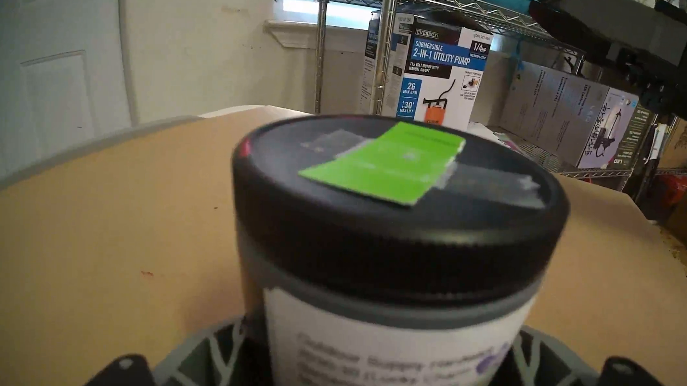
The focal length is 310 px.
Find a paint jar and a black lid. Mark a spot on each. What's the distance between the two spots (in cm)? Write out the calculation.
Paint jar: at (392, 308), depth ≈ 5.1 cm
Black lid: at (452, 247), depth ≈ 4.7 cm
Gap across the image ≈ 1.3 cm
Depth gap = 5.1 - 4.7 = 0.4 cm
Total distance = √(gap across the image² + depth gap²) = √(1.3² + 0.4²) = 1.4 cm
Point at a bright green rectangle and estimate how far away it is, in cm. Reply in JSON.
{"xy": [400, 165], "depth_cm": 6.9}
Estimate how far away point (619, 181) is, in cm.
122.3
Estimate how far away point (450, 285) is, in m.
0.05
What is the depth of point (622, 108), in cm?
95.7
